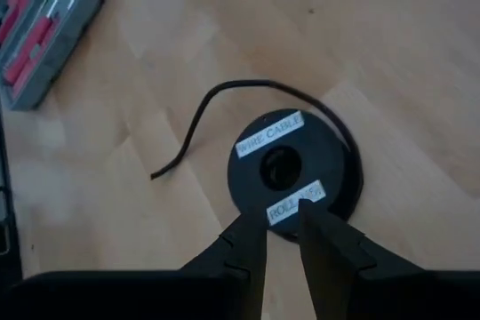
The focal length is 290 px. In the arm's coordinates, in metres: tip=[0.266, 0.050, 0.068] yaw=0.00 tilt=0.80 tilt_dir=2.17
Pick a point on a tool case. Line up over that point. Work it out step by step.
Tool case: at (40, 40)
Where the gripper would land: (338, 222)
Gap right in the picture ≈ -0.365 m
Gap up in the picture ≈ 0.245 m
Picture right, in the arm's axes = (cos(yaw), sin(yaw)) = (cos(0.00), sin(0.00)) = (1.000, 0.000)
Picture up, in the arm's axes = (-sin(yaw), cos(yaw)) = (0.000, 1.000)
Move = gap right · picture right + gap up · picture up = -0.365 · (1.000, 0.000) + 0.245 · (0.000, 1.000) = (-0.365, 0.245) m
Goal = tip + move = (0.266, 0.050) + (-0.365, 0.245) = (-0.099, 0.295) m
Length of the move = √((-0.365)² + 0.245²) = 0.440 m
Lined up to begin with (within 0.02 m)? 0.440 ≥ 0.02, so no
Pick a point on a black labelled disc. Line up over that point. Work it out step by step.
Black labelled disc: at (293, 164)
Where the gripper would land: (338, 222)
Gap right in the picture ≈ -0.015 m
Gap up in the picture ≈ 0.030 m
Picture right, in the arm's axes = (cos(yaw), sin(yaw)) = (cos(0.00), sin(0.00)) = (1.000, 0.000)
Picture up, in the arm's axes = (-sin(yaw), cos(yaw)) = (0.000, 1.000)
Move = gap right · picture right + gap up · picture up = -0.015 · (1.000, 0.000) + 0.030 · (0.000, 1.000) = (-0.015, 0.030) m
Goal = tip + move = (0.266, 0.050) + (-0.015, 0.030) = (0.251, 0.080) m
Length of the move = √((-0.015)² + 0.030²) = 0.034 m
Lined up to begin with (within 0.02 m)? 0.034 ≥ 0.02, so no
